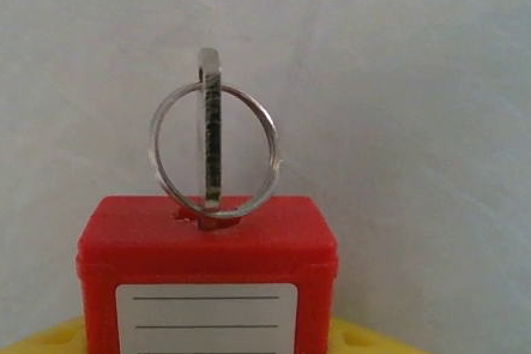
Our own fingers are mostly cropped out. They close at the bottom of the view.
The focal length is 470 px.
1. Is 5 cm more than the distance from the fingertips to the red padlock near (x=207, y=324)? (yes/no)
yes
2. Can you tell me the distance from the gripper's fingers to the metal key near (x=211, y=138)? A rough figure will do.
0.05 m
